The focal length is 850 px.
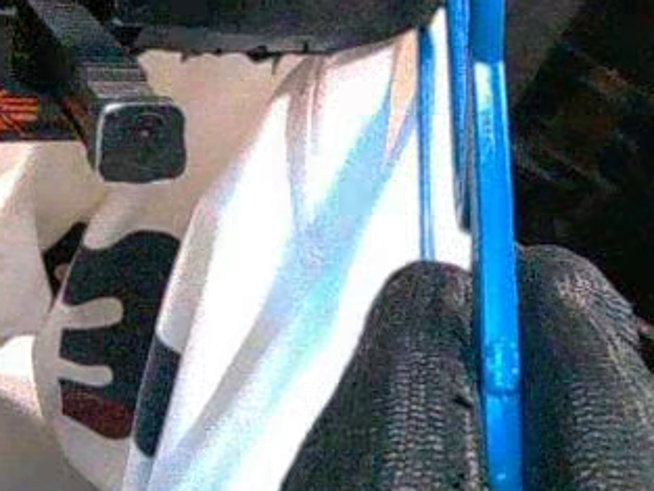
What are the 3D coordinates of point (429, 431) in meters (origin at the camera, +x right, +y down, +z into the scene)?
(0.008, 0.014, 0.063)

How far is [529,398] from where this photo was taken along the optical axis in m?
0.069

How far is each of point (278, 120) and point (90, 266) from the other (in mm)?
117

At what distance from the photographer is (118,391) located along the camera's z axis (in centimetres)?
30.9

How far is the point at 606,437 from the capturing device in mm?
61

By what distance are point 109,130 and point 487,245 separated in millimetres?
84

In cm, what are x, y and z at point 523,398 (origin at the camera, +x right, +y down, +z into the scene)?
(1.7, 1.3, 7.1)

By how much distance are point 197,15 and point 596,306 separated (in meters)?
0.121

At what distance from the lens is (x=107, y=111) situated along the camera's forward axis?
139mm

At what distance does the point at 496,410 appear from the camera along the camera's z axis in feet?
0.226

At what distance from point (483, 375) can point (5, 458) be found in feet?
1.086

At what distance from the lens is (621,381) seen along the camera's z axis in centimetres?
6.6

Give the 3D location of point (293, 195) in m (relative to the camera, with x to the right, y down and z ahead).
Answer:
(-0.008, -0.012, 0.193)

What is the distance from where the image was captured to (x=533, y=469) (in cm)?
6.5

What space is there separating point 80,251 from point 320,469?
0.781 feet

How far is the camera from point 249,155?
0.648 ft

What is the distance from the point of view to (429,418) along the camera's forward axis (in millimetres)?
64

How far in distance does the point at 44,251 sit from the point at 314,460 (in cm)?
25.7
